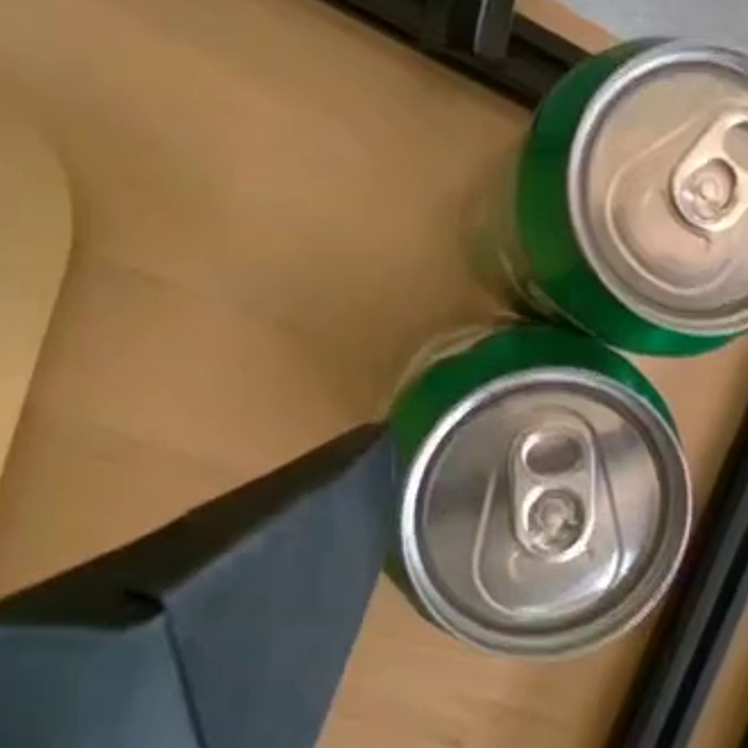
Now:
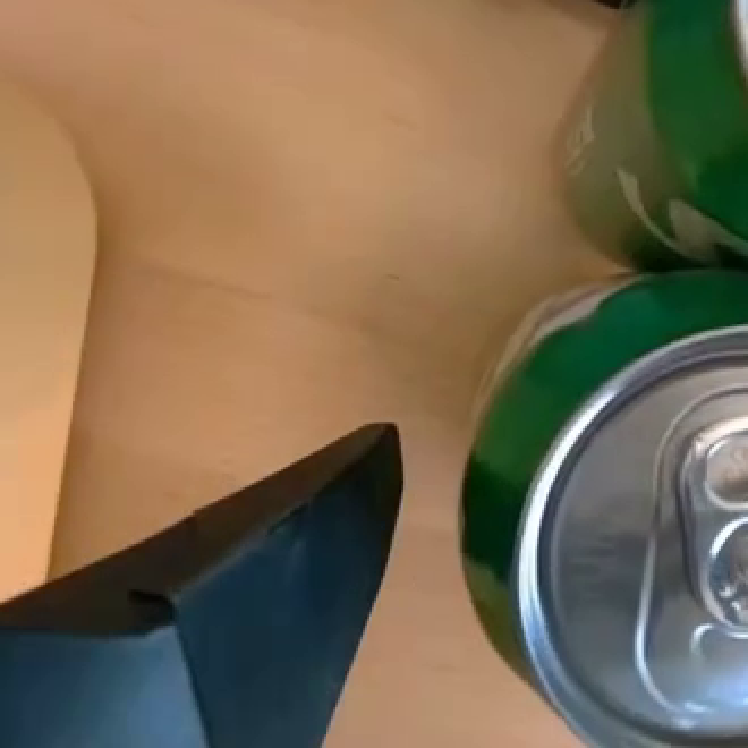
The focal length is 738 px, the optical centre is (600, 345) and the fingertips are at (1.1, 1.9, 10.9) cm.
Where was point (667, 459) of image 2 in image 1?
[503, 446]
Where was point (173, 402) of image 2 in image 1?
[114, 381]
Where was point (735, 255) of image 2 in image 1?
[567, 321]
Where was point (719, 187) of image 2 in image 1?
[555, 282]
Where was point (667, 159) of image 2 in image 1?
[526, 256]
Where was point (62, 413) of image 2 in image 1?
[19, 392]
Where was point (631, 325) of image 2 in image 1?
[492, 359]
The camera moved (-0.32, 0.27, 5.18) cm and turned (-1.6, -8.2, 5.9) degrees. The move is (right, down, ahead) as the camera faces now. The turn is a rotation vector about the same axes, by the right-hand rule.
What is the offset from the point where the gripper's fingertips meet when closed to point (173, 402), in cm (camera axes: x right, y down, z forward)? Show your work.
Same point in image 1: (114, 381)
Lens distortion: small
Without the rotation = (114, 381) rotated by (1.6, 8.2, -5.9) degrees = (258, 399)
Shift in x = 258 - 173 = 85 px
Pixels from centre = 258 - 600 = -342 px
Depth = (focal length * move right - pixels from centre * move ahead) / shift = (738 * (-0.32) - (-342) * 5.18) / 85 = (-236.16 - (-1771.56)) / 85 = 1535.4 / 85 = 18.1 cm
Right of the camera = (x - centre x) * depth / focal length = (173 - 600) * 18.1 / 738 = -10.5 cm
Down from the camera = (y - centre y) * depth / focal length = (402 - 345) * 18.1 / 738 = 1.4 cm
Offset = (right, down, depth) - fingertips = (-10.5, 1.4, 18.1) - (1.1, 1.9, 10.9) = (-11.6, -0.5, 7.2) cm
Is that point where the fingertips would close? no
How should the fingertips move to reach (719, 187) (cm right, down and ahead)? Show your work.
Same point in image 1: (555, 282)
Lens distortion: small
Without the rotation = (555, 282) rotated by (1.6, 8.2, -5.9) degrees = (653, 261)
Shift in y = 261 - 187 = 74 px
Pixels from centre = 261 - 345 = -84 px
Depth = (focal length * move down - pixels from centre * move ahead) / shift = (738 * 0.27 - (-84) * 5.18) / 74 = (199.26 - (-435.12)) / 74 = 634.38 / 74 = 8.6 cm
Right of the camera = (x - centre x) * depth / focal length = (719 - 600) * 8.6 / 738 = 1.4 cm
Down from the camera = (y - centre y) * depth / focal length = (187 - 345) * 8.6 / 738 = -1.8 cm
Offset = (right, down, depth) - fingertips = (1.4, -1.8, 8.6) - (1.1, 1.9, 10.9) = (0.3, -3.7, -2.3) cm
Is that point where the fingertips would close? no
